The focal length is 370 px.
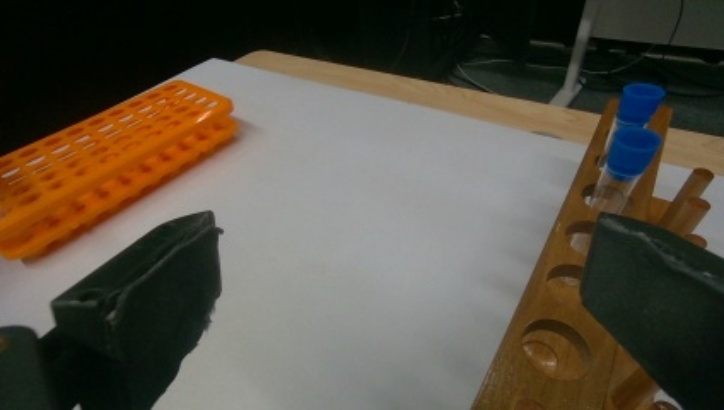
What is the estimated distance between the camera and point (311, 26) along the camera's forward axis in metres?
1.592

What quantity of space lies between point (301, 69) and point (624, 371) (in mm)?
574

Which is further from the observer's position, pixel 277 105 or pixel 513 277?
pixel 277 105

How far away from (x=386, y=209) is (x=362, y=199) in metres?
0.026

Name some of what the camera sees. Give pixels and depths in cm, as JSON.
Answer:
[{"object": "wooden rack", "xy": [564, 299], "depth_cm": 14.7}]

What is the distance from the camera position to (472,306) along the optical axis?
24.1 centimetres

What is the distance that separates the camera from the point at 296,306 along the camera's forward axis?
0.845 feet

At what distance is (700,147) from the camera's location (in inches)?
14.00

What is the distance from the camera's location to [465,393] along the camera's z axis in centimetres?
20.3

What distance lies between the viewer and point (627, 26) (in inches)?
52.83

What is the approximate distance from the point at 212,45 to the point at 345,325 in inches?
53.08

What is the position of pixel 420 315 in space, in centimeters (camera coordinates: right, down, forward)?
(3.9, 7.2, 24.1)

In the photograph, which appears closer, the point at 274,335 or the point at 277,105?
the point at 274,335

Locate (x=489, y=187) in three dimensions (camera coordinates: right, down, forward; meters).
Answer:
(0.111, -0.015, 0.322)

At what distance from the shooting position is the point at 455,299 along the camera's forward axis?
0.246 metres

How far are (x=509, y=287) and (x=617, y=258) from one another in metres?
0.186

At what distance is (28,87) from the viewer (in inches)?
34.14

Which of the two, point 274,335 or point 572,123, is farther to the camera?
point 572,123
